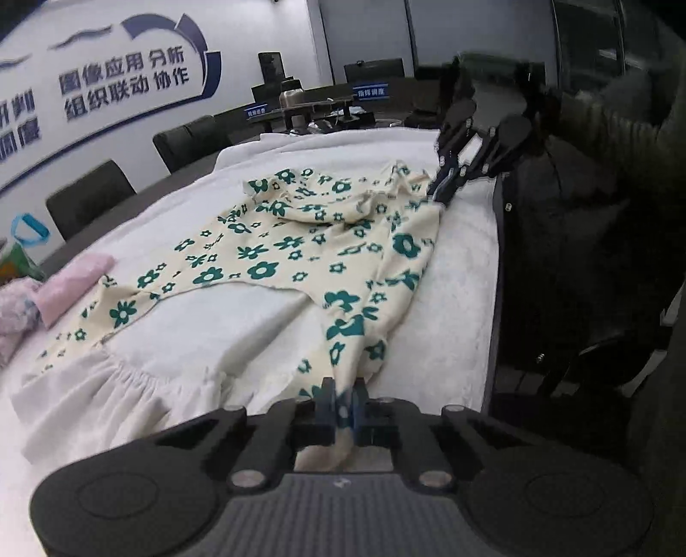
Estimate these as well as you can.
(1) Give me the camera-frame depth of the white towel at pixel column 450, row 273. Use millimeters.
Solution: About 242 mm.
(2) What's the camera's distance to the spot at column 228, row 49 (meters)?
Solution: Roughly 2.394 m.
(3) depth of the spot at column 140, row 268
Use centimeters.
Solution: I'd estimate 33.7 cm.
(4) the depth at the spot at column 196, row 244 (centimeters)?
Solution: The camera is 34.6 cm from the spot at column 196, row 244.
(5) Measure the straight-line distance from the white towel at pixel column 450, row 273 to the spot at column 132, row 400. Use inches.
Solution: About 9.9 in apart.
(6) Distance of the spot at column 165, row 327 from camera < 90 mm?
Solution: No
